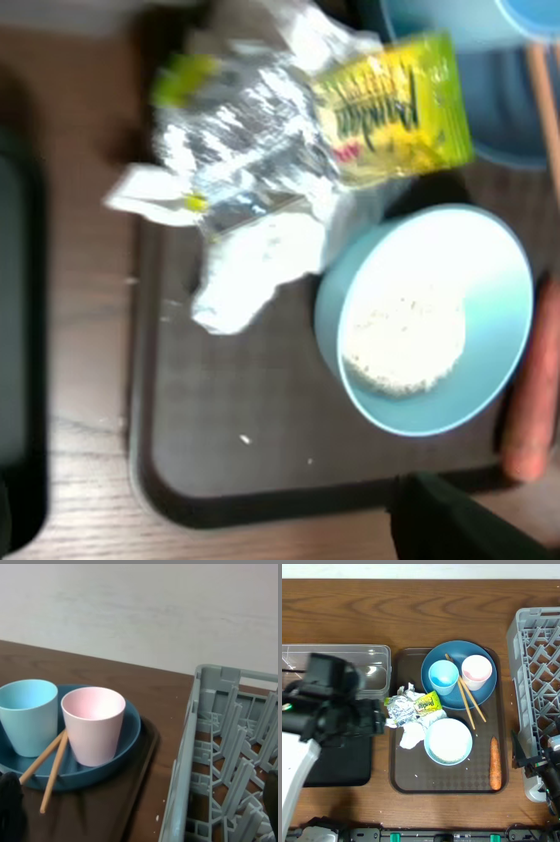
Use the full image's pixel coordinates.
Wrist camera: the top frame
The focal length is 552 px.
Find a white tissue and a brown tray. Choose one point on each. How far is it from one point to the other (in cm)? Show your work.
White tissue: at (249, 278), depth ≈ 27.3 cm
Brown tray: at (228, 421), depth ≈ 30.8 cm
Gap in the image plane ≈ 7.9 cm
Depth gap = 30.8 − 27.3 = 3.5 cm
Distance = √(gap in the image plane² + depth gap²) = √(7.9² + 3.5²) = 8.6 cm
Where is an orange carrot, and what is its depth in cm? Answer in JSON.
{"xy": [533, 389], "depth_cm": 35.1}
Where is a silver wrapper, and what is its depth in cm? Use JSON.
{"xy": [264, 102], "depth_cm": 23.2}
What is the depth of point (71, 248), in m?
0.263
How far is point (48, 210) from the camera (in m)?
0.256
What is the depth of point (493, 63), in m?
0.306
